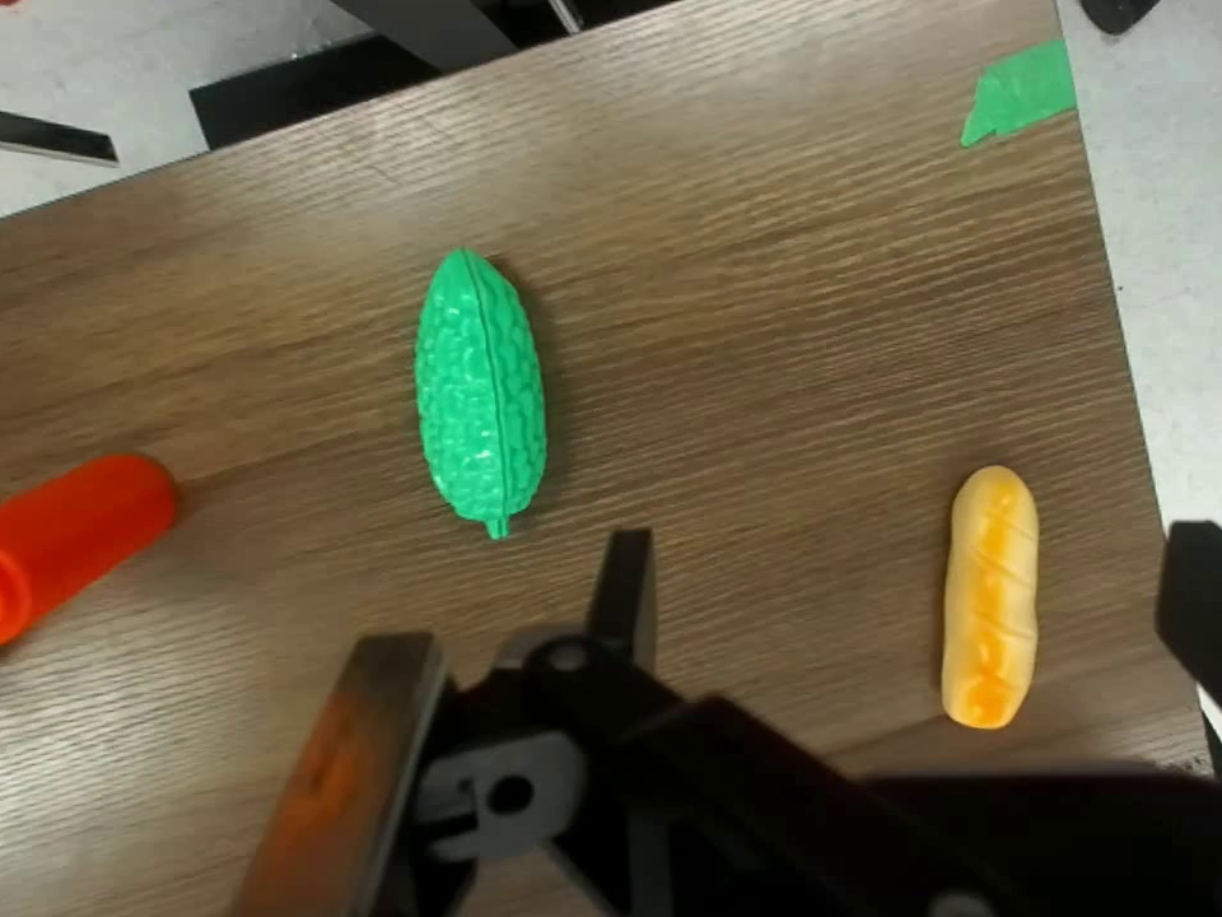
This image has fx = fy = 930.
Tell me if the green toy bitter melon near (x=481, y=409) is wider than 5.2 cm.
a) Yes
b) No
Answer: b) No
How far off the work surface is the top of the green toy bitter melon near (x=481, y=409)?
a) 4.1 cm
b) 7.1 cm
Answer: a) 4.1 cm
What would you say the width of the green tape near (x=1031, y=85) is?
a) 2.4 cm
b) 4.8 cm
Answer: a) 2.4 cm
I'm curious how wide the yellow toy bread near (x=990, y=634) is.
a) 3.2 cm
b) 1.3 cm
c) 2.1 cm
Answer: a) 3.2 cm
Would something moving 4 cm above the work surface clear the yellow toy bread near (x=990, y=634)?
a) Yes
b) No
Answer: a) Yes
